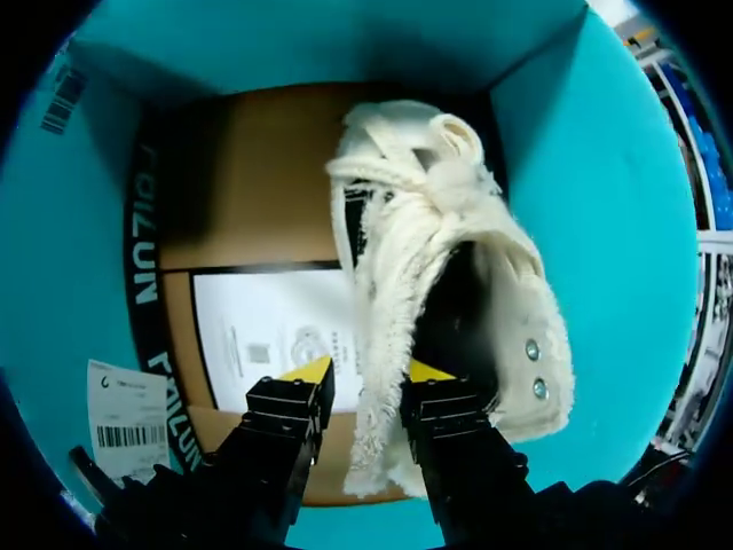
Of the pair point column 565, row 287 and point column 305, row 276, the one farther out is point column 305, row 276.
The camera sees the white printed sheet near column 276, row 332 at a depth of 0.154 m.
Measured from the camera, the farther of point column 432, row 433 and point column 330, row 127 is point column 330, row 127.
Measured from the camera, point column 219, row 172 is 0.143 m away.
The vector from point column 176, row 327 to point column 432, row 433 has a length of 0.188 m.
